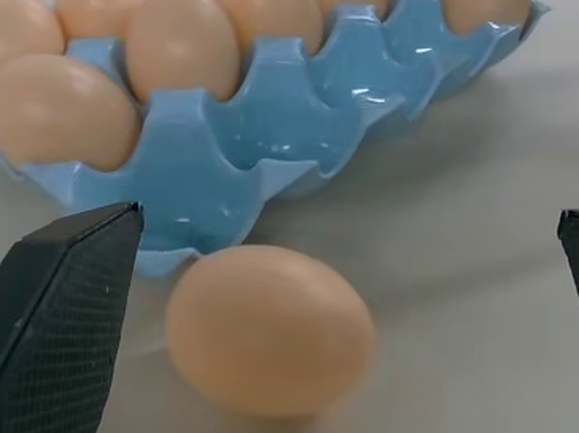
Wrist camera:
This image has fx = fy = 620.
The scene depth at the egg at pixel <269, 330> is 13.0cm.
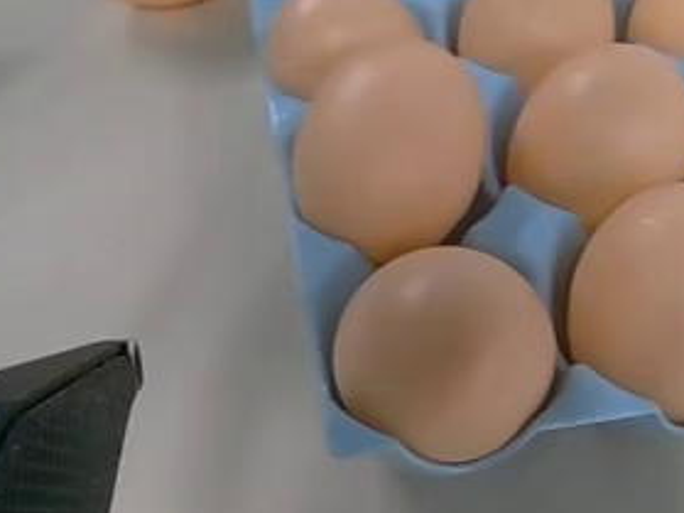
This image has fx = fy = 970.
The scene depth at the egg at pixel <442, 354> is 17.0cm.
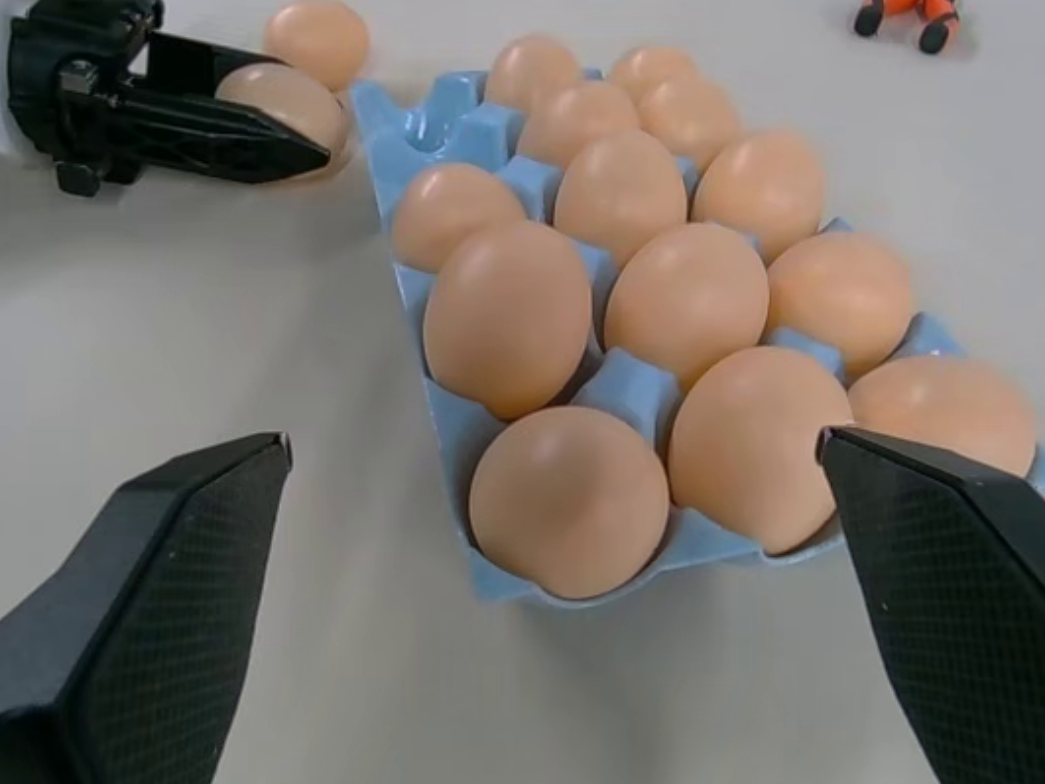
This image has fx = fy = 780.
The scene depth at the light blue carton is 27.7cm.
